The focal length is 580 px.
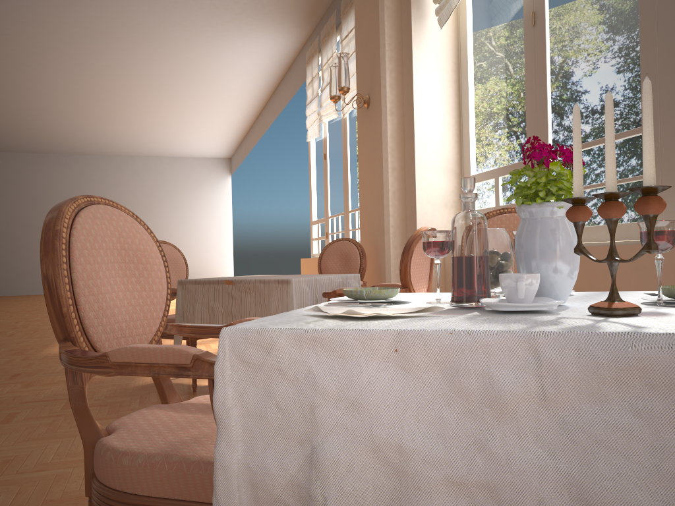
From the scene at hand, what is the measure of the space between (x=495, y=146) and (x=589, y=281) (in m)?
1.30

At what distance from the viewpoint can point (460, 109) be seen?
4.06m

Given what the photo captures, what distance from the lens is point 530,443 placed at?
2.25 ft

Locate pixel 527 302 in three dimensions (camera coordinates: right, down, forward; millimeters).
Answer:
(296, 65, 909)

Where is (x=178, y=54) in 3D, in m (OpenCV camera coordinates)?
(-2.44, -3.17, 9.01)

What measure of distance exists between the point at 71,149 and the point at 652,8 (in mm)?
16244

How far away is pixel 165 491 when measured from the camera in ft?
3.32

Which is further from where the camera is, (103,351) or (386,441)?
(103,351)

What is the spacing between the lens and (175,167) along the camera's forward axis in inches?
692

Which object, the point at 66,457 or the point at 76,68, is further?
the point at 76,68

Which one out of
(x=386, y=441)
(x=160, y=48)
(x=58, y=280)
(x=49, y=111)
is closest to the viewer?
(x=386, y=441)

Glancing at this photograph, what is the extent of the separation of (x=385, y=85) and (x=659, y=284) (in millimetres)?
3422

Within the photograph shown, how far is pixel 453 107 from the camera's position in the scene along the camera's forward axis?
13.3 feet

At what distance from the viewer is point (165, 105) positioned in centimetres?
1186

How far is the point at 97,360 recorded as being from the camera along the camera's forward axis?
41.4 inches

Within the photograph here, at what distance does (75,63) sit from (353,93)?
18.2ft

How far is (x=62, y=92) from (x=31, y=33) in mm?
2911

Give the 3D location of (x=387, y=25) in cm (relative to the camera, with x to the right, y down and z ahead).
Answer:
(35, -165, 411)

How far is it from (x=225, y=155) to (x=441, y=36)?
1430 centimetres

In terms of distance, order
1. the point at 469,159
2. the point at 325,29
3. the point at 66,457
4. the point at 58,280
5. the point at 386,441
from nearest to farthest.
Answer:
the point at 386,441 < the point at 58,280 < the point at 66,457 < the point at 469,159 < the point at 325,29

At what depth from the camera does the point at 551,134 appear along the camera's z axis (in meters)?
3.14

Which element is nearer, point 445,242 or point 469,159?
point 445,242

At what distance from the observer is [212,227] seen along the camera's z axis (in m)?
17.9
